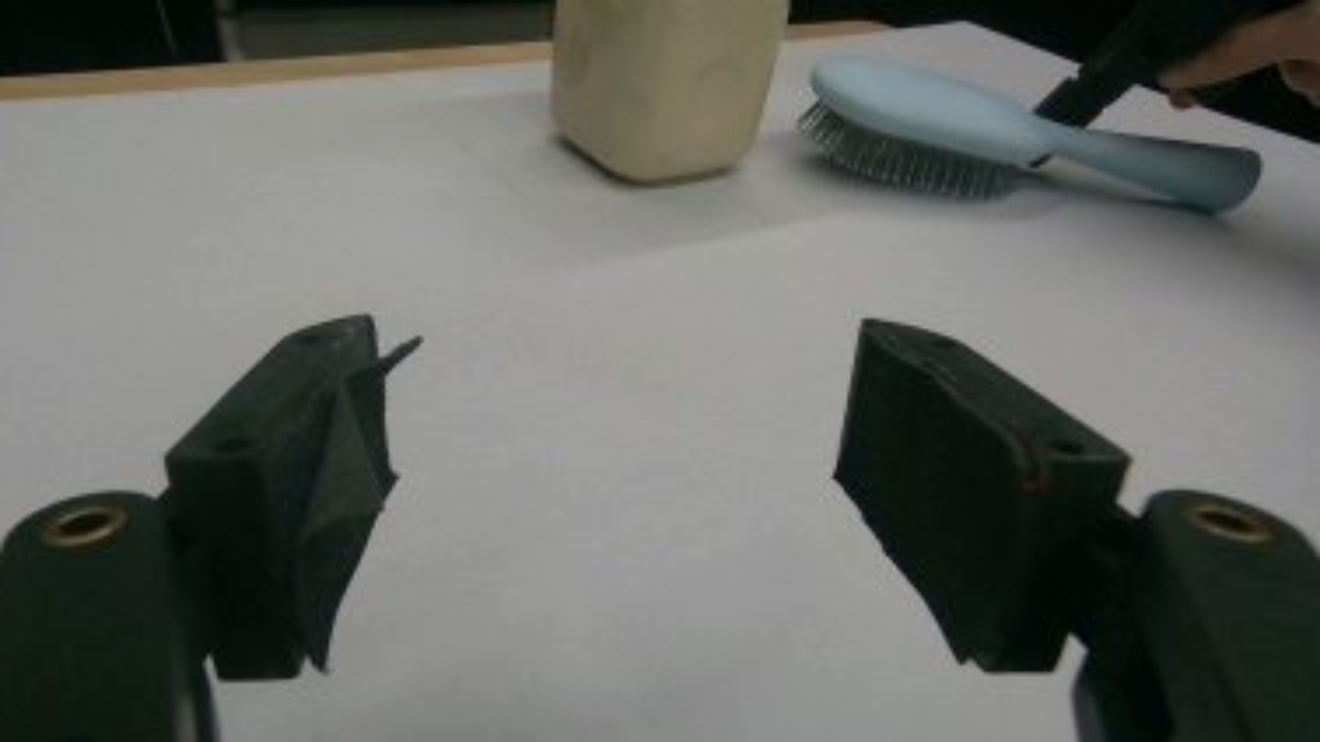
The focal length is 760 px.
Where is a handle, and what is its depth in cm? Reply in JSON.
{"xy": [1202, 173], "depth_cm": 37.7}
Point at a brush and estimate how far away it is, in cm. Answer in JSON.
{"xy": [905, 124], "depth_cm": 35.2}
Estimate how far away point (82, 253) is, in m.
0.262
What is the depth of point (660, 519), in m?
0.196
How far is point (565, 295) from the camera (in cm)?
27.2
